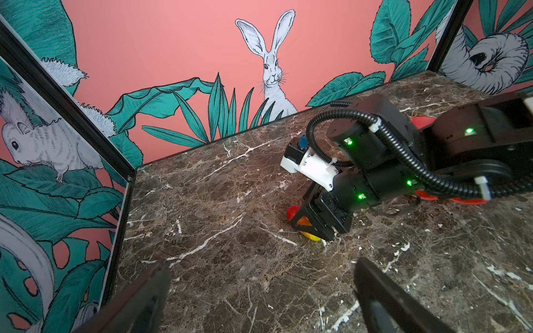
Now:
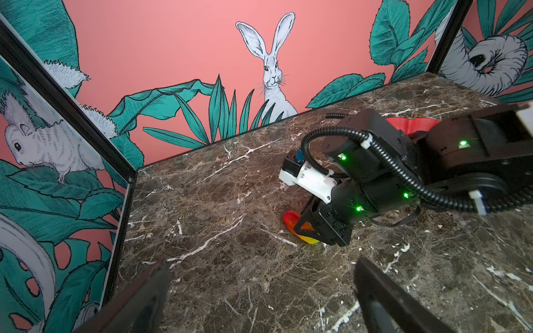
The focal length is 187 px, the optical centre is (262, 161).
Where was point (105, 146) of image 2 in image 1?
[104, 145]
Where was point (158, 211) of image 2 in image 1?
[158, 210]
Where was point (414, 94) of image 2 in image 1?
[414, 93]
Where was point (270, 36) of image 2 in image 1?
[270, 34]
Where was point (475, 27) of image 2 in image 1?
[476, 25]
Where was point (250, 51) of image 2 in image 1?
[250, 49]
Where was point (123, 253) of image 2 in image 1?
[122, 252]
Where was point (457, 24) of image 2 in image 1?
[457, 22]
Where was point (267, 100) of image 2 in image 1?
[267, 98]
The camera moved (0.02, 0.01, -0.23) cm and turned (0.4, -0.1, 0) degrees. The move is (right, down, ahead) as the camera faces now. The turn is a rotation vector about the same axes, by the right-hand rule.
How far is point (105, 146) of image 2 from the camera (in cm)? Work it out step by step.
Match in image 1: (104, 145)
Lens distortion: small
Corrected for the turn = (104, 145) rotated by (-0.4, 0.1, 0) degrees = (105, 146)
Shift in x = 105 − 105 = 0 px, too small to triangulate
Depth ≈ 52.5 cm
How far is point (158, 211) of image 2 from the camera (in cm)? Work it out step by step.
Match in image 1: (158, 210)
Lens distortion: small
Corrected for the turn = (158, 210) rotated by (-0.4, 0.1, 0) degrees = (158, 211)
Shift in x = 158 − 158 = 0 px, too small to triangulate
Depth ≈ 47.8 cm
